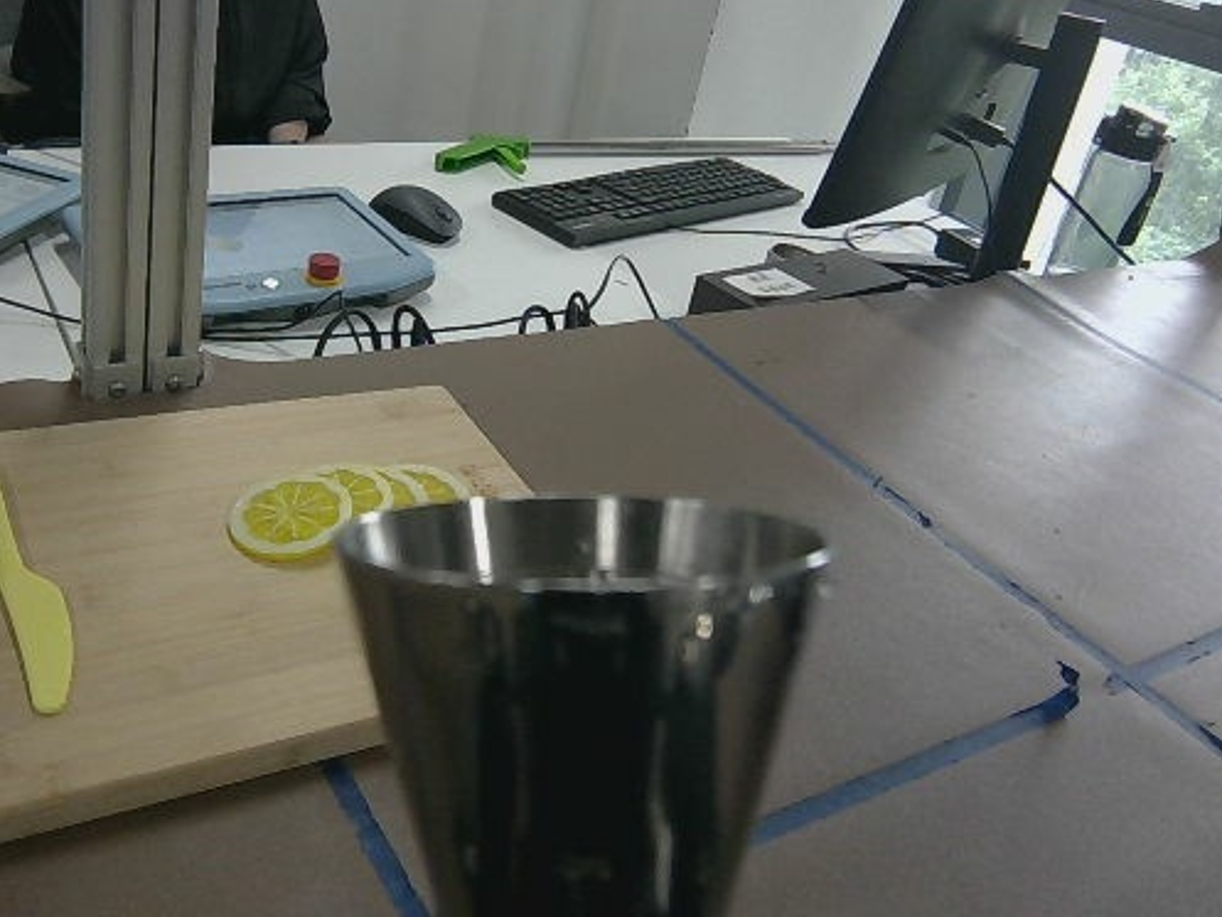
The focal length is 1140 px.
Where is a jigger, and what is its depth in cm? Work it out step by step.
Position in the image: (566, 694)
Opposite edges: (379, 706), (780, 706)
Span in pixels = 780 - 379 = 401 px
Actual span ≈ 7.5 cm
Depth = focal length × actual span / span in pixels = 1140 × 7.5 / 401 = 21.3 cm
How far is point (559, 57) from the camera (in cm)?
277.6
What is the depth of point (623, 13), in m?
2.587
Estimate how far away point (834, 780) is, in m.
0.484
